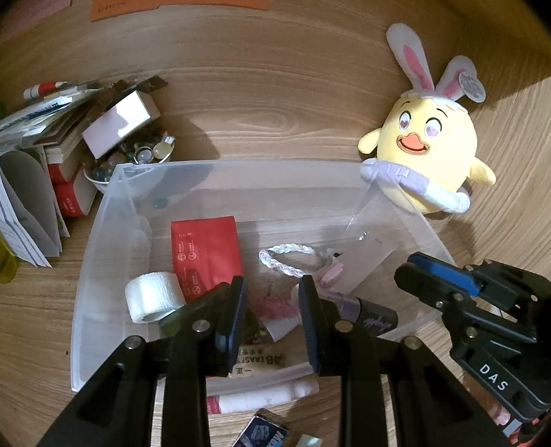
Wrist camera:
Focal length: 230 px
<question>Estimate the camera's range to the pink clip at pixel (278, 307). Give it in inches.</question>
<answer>6.1 inches</answer>
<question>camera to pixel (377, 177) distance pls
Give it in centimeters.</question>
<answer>23.1 centimeters</answer>
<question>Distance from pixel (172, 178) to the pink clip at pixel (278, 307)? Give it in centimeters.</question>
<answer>13.0 centimeters</answer>
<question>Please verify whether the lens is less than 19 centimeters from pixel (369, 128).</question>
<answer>No</answer>
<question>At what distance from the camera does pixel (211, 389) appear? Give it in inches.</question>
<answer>2.9 inches</answer>
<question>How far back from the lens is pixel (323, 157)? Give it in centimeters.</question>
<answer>35.7 centimeters</answer>
